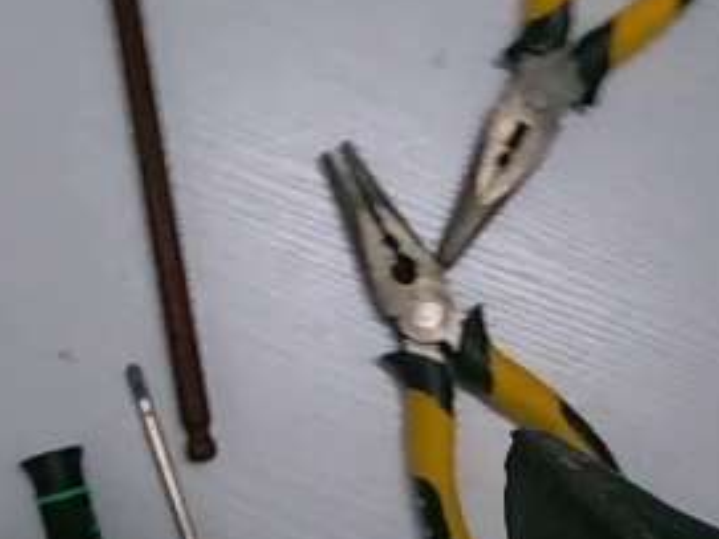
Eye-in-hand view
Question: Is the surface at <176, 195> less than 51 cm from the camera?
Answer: yep

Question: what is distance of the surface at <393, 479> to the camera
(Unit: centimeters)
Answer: about 32.6 cm

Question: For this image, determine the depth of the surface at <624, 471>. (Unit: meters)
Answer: about 0.335 m

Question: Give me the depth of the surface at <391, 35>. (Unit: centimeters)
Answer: about 34.6 cm

